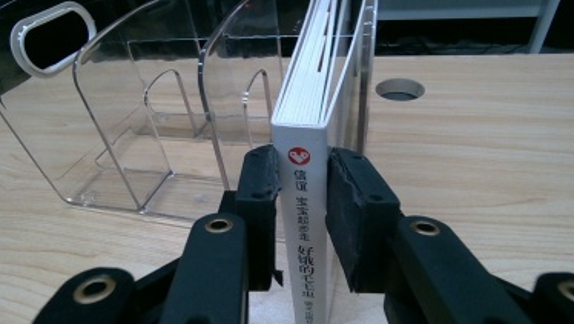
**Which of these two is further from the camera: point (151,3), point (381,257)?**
Point (151,3) is deeper.

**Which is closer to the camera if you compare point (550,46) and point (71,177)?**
point (71,177)

